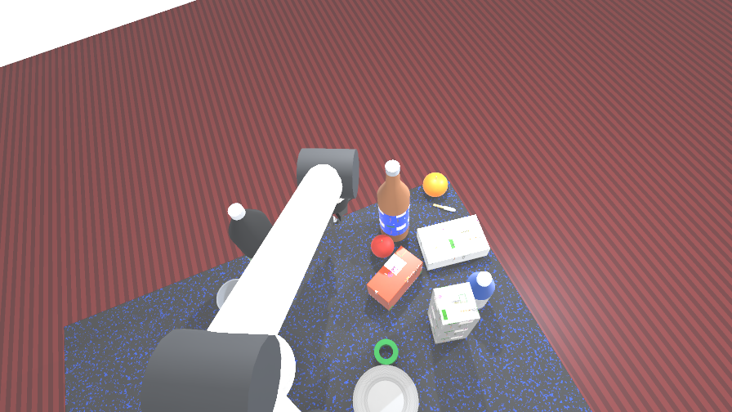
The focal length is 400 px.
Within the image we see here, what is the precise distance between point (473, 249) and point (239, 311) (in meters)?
0.70

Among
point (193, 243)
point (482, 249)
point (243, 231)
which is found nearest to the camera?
point (243, 231)

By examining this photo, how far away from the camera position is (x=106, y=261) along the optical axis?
6.100 feet

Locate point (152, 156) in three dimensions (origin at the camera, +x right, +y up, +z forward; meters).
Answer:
(-1.153, 0.267, 2.146)

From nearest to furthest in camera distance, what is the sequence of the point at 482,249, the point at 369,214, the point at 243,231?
the point at 243,231 < the point at 482,249 < the point at 369,214

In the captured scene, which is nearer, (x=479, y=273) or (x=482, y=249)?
(x=479, y=273)

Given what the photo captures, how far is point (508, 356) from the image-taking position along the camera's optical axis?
904 millimetres

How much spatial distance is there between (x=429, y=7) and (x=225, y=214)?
5.995 ft

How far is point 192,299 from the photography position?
1029 millimetres

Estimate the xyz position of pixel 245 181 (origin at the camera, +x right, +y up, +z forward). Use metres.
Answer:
(-0.611, 0.122, 2.018)

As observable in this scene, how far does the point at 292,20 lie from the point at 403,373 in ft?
7.91

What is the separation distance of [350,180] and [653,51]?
240.8 cm

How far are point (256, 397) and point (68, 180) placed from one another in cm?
232.6

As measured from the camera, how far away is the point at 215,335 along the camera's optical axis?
375 mm

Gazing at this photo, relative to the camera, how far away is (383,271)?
94.7cm

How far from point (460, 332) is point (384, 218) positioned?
30.7 cm

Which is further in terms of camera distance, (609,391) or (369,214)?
(609,391)

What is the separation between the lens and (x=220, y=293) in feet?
3.11

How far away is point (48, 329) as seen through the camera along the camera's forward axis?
172.4cm

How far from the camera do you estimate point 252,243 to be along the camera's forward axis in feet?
2.73

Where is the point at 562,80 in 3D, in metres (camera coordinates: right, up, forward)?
(1.077, 0.687, 2.180)

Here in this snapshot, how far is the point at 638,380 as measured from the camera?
1455 mm

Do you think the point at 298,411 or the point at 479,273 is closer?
the point at 298,411
